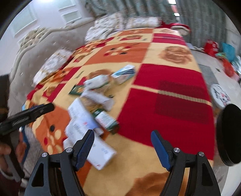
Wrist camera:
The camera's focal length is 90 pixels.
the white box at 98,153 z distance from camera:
14.0 centimeters
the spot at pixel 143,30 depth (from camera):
64.6 centimeters
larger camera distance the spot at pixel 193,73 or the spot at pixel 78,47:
the spot at pixel 78,47
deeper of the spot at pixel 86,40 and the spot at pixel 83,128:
the spot at pixel 86,40
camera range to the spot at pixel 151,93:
22.2 centimeters
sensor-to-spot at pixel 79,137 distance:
15.9 centimeters
